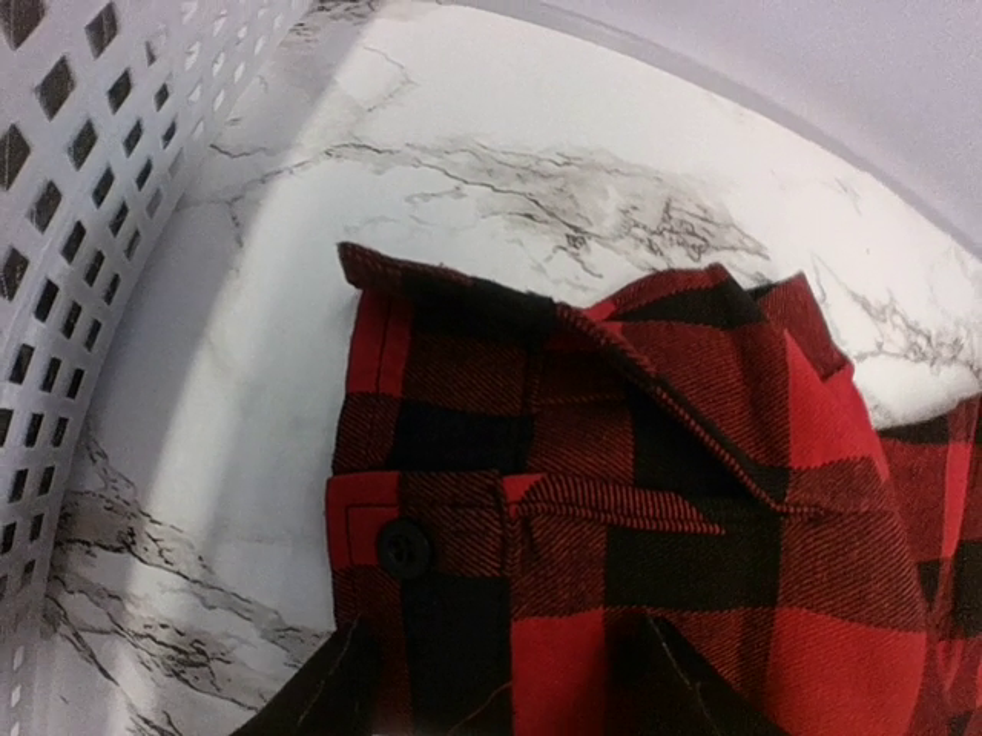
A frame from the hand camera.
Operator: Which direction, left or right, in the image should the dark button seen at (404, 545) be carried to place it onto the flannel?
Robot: right
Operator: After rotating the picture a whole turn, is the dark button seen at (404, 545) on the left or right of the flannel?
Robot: left
